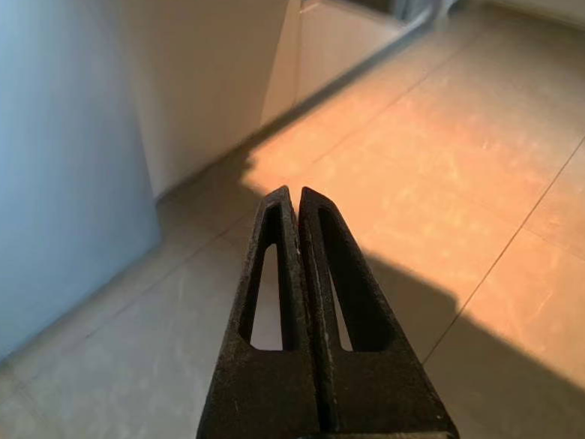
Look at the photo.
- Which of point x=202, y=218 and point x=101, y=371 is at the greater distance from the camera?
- Point x=202, y=218 is further.
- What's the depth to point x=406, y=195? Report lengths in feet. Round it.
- It's roughly 5 ft from the lens.
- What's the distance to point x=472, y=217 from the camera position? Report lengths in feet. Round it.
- Close to 5 ft.
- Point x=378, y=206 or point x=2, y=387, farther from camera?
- Point x=378, y=206 is further.
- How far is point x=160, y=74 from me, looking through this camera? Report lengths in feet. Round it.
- It's about 3 ft away.
